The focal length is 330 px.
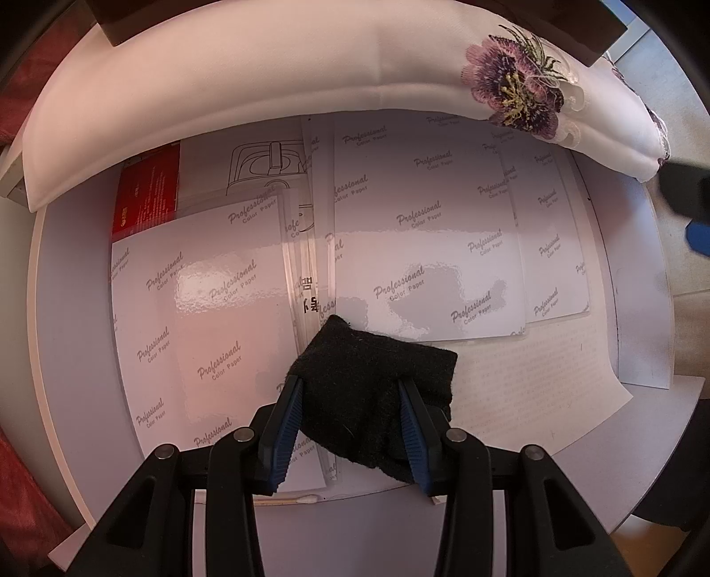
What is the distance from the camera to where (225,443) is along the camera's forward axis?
68 millimetres

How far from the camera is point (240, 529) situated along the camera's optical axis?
4.3cm

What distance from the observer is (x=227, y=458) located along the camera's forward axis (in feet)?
0.206

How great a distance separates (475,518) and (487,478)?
13 millimetres

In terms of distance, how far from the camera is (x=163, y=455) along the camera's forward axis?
61mm

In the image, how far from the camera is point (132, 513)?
0.144 feet

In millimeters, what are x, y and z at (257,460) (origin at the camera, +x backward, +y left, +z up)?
(-67, 21, -38)

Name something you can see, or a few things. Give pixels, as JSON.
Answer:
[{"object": "worktop", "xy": [71, 311]}, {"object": "papers", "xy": [426, 231]}, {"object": "black cloth", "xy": [373, 391]}]

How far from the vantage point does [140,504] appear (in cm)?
4.8

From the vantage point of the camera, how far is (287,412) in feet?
0.279

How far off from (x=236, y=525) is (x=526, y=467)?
64mm

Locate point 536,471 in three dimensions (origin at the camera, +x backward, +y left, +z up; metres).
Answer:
(-0.055, -0.044, -0.040)

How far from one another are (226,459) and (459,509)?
51 millimetres

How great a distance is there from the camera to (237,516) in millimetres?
46

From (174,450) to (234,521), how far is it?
0.029m
